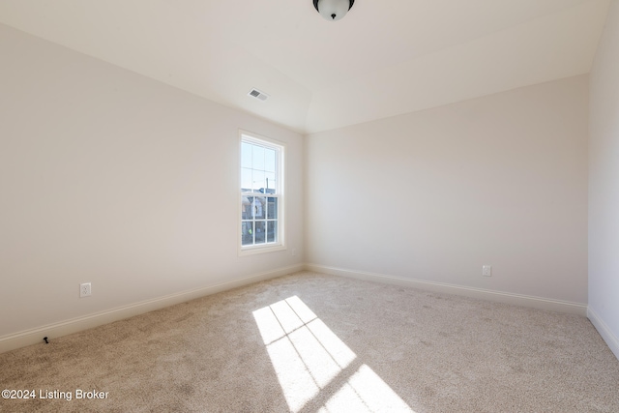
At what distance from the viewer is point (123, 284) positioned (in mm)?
2586

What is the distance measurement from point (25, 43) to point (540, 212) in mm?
4896

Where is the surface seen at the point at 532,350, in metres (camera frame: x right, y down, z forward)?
(1.64, 1.06, 1.99)

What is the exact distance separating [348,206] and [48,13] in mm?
3709

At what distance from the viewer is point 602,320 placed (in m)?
2.23

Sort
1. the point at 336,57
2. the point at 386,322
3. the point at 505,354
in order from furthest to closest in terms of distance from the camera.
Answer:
the point at 336,57 → the point at 386,322 → the point at 505,354

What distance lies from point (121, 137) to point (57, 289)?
142 centimetres

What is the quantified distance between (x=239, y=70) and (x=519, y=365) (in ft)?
11.9

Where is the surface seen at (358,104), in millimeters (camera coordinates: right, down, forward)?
(692, -1439, 3822)

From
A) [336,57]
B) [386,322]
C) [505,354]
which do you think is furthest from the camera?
[336,57]

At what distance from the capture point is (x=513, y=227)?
3.01 meters

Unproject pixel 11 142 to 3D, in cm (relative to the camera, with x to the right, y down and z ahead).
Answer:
(-224, -48, 202)

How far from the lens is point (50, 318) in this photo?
2189 millimetres

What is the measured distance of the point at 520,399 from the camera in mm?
1464

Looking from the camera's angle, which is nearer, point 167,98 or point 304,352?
point 304,352

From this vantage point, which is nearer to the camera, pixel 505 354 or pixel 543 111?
pixel 505 354

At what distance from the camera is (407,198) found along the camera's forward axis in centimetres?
372

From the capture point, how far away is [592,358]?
188 cm

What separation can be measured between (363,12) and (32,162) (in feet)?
9.71

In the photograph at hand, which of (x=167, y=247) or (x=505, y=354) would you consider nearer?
(x=505, y=354)

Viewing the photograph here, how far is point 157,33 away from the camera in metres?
2.43

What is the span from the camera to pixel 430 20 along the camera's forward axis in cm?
240

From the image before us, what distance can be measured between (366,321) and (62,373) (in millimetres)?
2248
